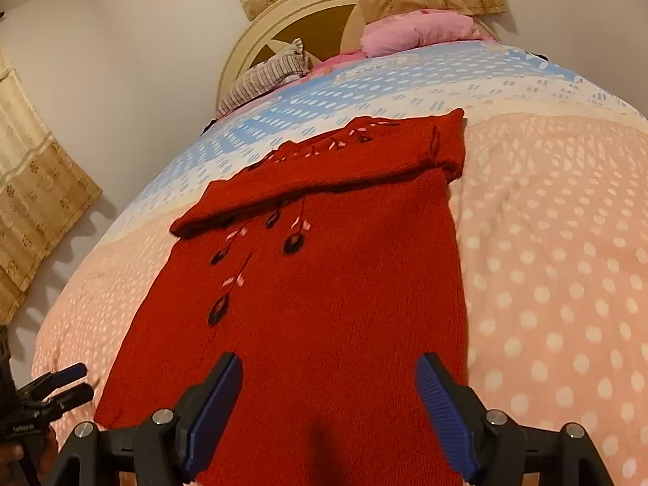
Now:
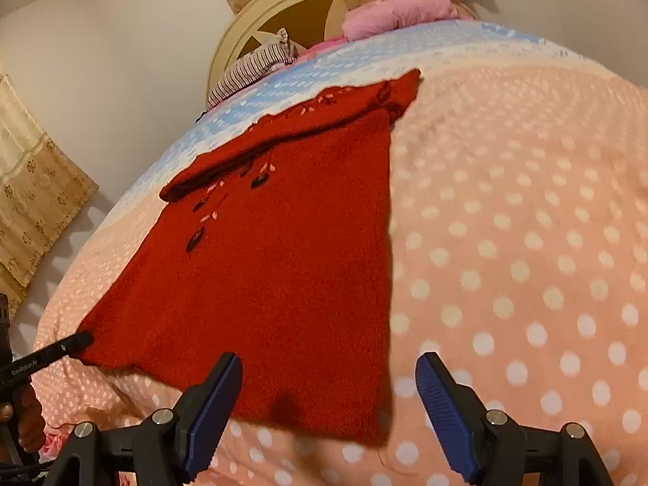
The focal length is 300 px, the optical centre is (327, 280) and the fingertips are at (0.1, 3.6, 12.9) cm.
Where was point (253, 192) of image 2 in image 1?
[286, 259]
